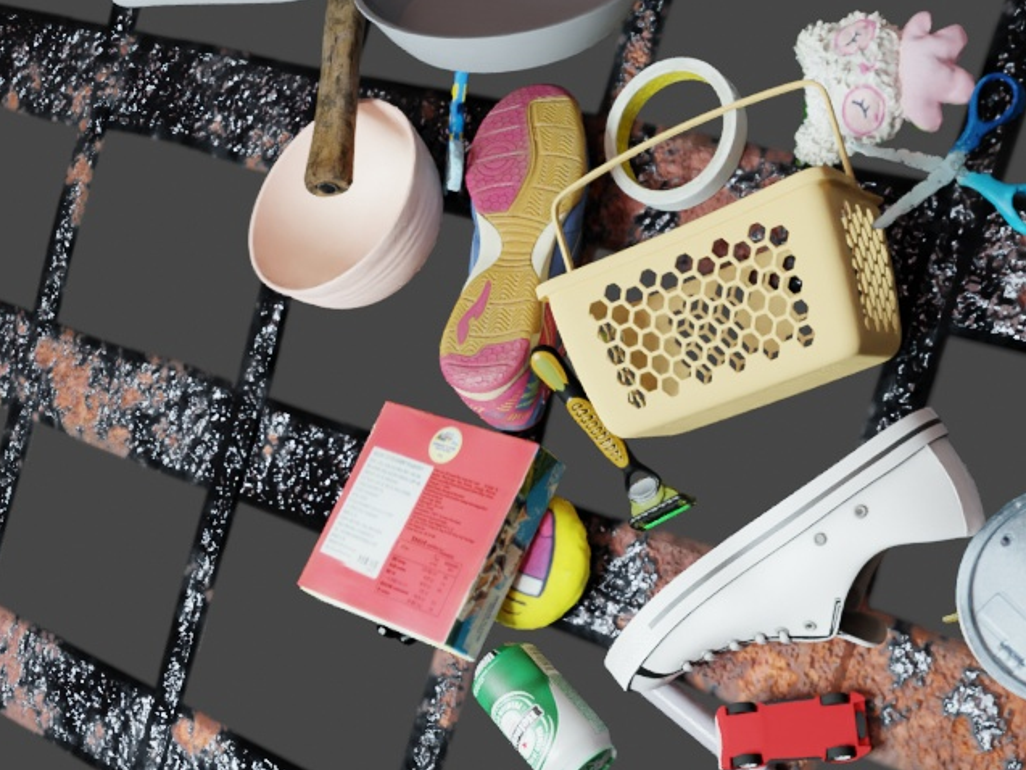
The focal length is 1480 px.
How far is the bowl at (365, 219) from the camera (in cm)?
103.3
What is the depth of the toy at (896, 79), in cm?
87.0
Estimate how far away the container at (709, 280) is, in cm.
86.6
